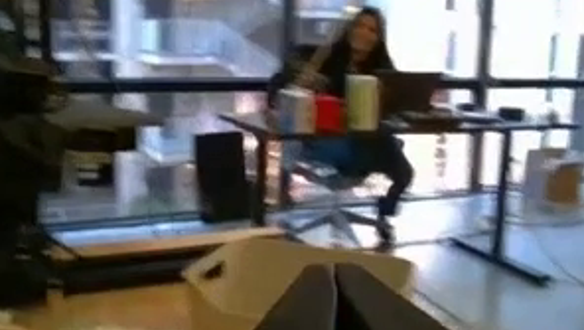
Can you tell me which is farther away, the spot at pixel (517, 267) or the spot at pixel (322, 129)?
spot at pixel (517, 267)

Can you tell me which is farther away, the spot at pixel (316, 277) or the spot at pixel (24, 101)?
spot at pixel (24, 101)

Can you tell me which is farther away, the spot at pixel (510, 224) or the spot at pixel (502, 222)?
spot at pixel (510, 224)

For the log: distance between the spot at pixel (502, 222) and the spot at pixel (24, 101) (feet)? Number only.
10.8

